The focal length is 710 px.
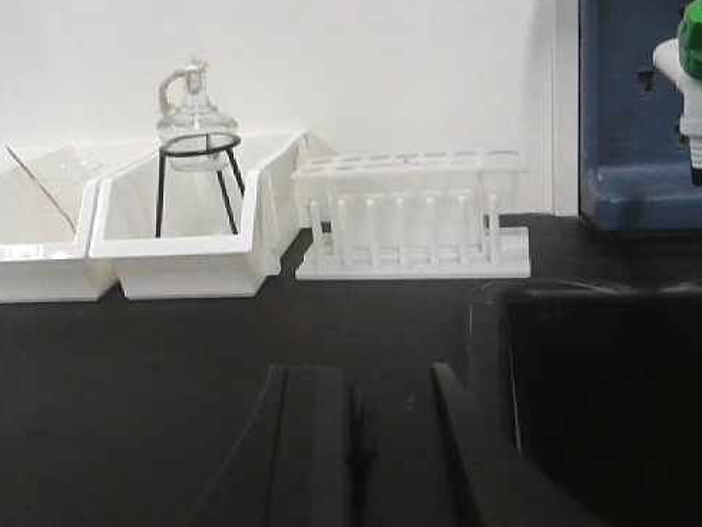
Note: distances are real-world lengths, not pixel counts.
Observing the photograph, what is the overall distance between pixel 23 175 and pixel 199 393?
41.5 cm

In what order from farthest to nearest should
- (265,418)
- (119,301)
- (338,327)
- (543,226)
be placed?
(543,226) > (119,301) > (338,327) > (265,418)

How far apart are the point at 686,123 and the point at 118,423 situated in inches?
18.48

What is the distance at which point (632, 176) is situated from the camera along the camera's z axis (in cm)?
71.1

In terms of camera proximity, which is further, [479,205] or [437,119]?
[437,119]

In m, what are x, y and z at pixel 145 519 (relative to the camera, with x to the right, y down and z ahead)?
(-0.108, 0.135, 0.385)

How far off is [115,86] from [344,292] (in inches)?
16.72

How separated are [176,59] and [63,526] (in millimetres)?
570

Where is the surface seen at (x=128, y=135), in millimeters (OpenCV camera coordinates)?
(-270, -156, 857)

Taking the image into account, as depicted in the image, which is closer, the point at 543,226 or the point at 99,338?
the point at 99,338

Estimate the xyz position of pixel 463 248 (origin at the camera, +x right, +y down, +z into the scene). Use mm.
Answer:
(104, -14, 654)

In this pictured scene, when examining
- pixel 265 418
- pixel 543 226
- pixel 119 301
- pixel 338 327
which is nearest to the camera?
pixel 265 418

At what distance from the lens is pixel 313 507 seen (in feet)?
0.268

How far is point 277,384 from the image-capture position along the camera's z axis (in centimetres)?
11.0

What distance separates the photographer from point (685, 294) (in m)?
0.636

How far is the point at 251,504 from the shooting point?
0.271 ft

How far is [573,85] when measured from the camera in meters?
0.744

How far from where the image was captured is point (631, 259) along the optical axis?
2.101 feet

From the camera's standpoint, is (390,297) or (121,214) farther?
(121,214)

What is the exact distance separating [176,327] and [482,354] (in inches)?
10.15

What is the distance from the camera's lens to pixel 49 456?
0.451 meters

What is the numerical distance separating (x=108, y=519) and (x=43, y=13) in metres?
0.644

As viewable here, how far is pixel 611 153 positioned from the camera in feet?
2.402
